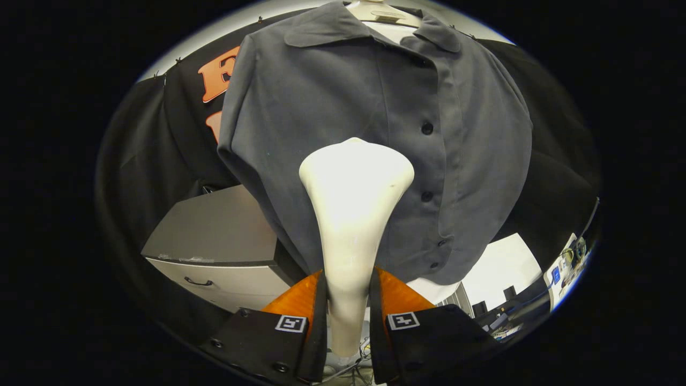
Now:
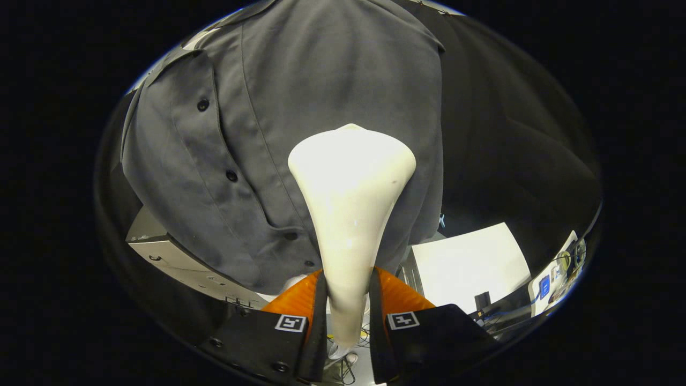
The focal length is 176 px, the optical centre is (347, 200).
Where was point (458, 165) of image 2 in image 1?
hidden
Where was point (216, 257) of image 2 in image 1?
hidden
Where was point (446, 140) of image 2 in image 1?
hidden
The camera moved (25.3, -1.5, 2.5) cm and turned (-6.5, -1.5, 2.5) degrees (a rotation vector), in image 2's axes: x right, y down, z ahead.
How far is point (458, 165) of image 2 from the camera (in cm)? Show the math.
Same point in image 1: hidden, so can't triangulate
Estimated depth ≈ 86.6 cm
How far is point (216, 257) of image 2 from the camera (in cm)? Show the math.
Same point in image 1: hidden, so can't triangulate
Estimated depth ≈ 24.1 cm
